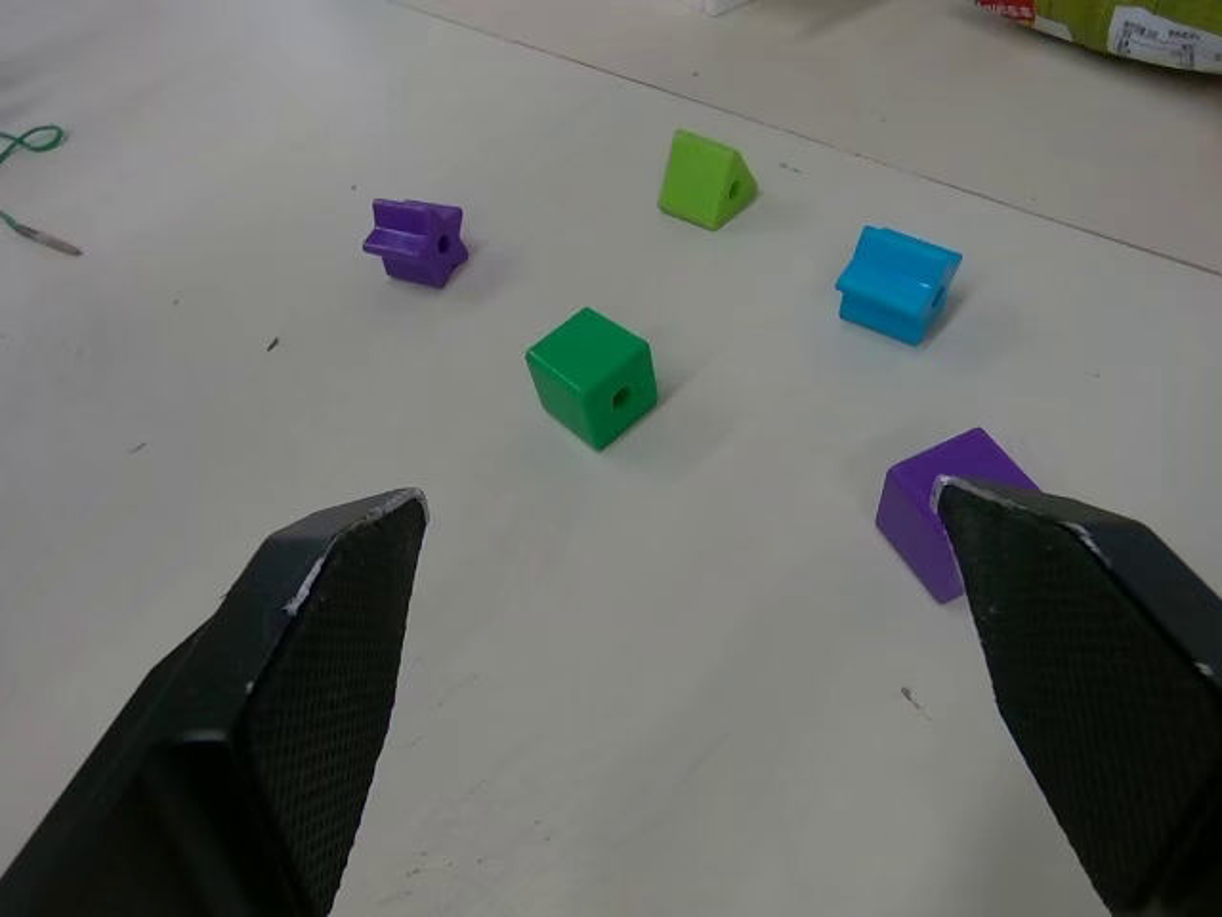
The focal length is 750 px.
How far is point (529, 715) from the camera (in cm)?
18.9
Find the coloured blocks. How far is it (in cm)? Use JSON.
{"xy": [590, 377], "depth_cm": 22.4}
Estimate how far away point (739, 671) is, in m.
0.187
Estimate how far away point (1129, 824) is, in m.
0.067
